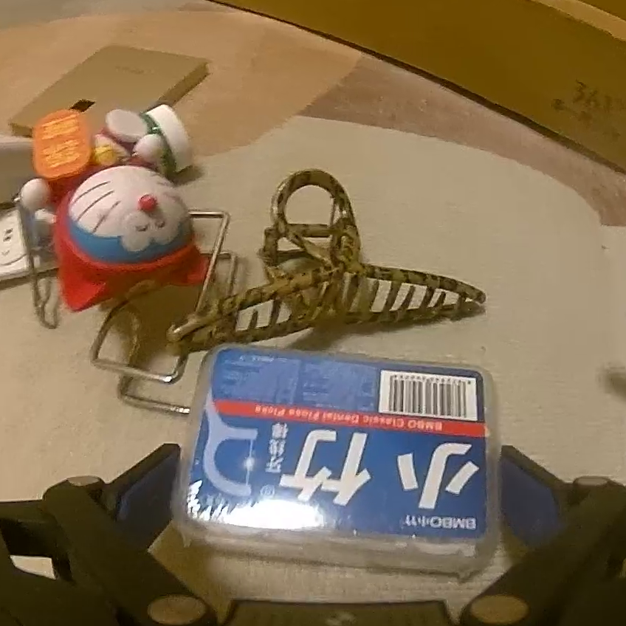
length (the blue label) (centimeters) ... 7
